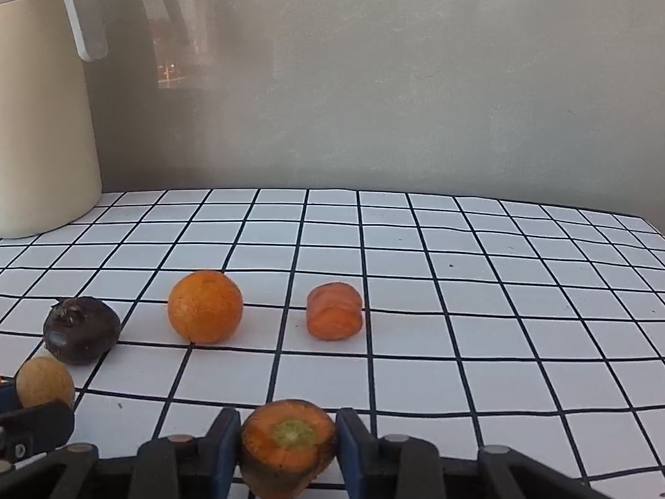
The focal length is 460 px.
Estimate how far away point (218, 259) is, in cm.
32.4
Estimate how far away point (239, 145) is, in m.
0.448
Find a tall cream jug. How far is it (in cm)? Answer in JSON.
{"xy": [30, 21], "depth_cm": 28.0}
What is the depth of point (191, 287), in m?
0.232
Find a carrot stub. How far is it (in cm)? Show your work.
Position in the image: (287, 438)
Opposite edges: (246, 483), (320, 409)
Size in pixels = √((320 - 246)² + (483 - 409)²) = 105 px
Actual size ≈ 3.1 cm
Depth = focal length × actual size / size in pixels = 460 × 3.1 / 105 = 13.6 cm
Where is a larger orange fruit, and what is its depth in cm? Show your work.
Position in the image: (205, 307)
Opposite edges: (167, 307), (242, 307)
Size in pixels = 242 - 167 = 75 px
Actual size ≈ 3.9 cm
Depth = focal length × actual size / size in pixels = 460 × 3.9 / 75 = 23.9 cm
